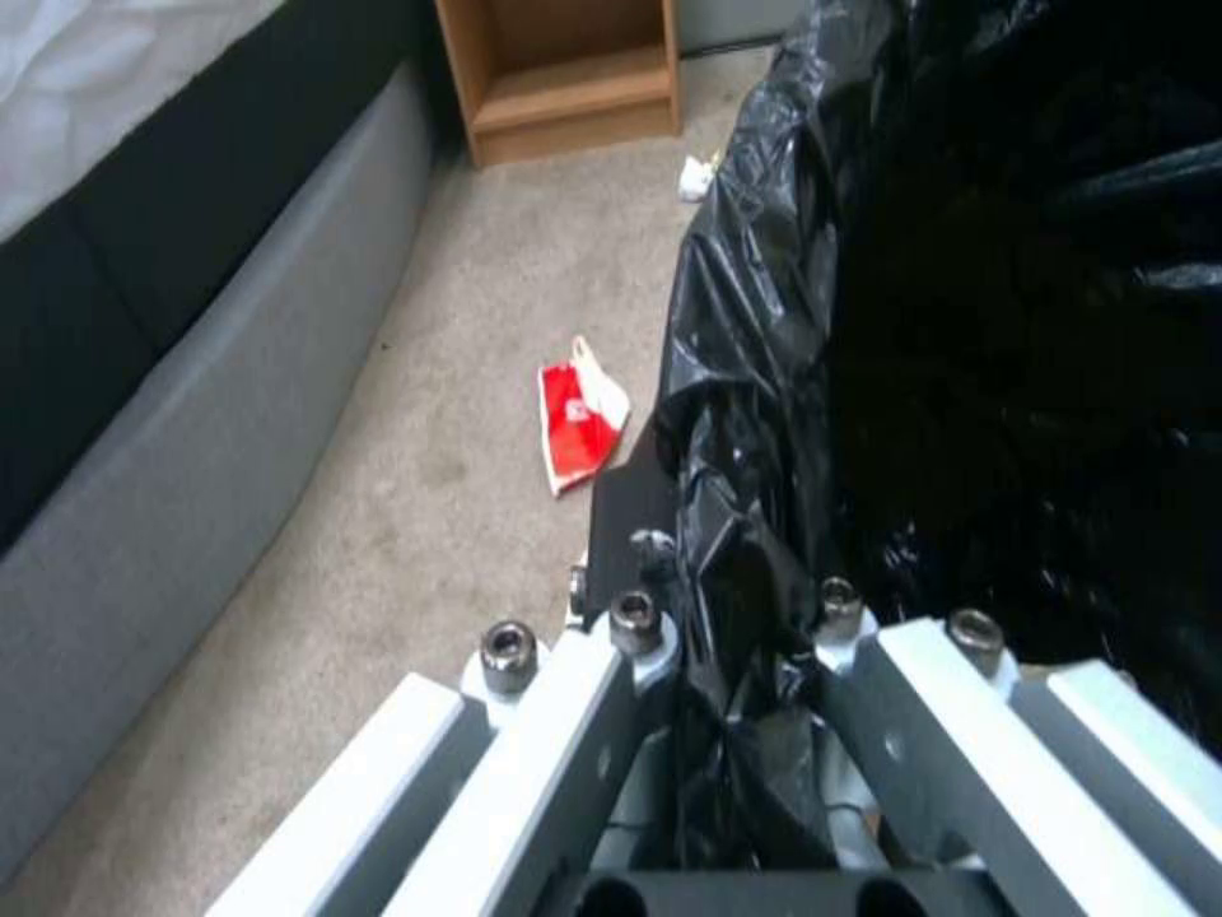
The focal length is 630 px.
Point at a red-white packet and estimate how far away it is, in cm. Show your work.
Position in the image: (583, 403)
Edges: (541, 417), (628, 411)
Size in the image = √((628 - 541)² + (417 - 411)²) = 87 px
True size ≈ 9.6 cm
Distance from the camera = focal length × true size / size in the image = 630 × 9.6 / 87 = 69.5 cm
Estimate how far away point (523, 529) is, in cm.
63.2
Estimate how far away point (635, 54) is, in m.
1.183
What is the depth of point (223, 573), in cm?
62.6
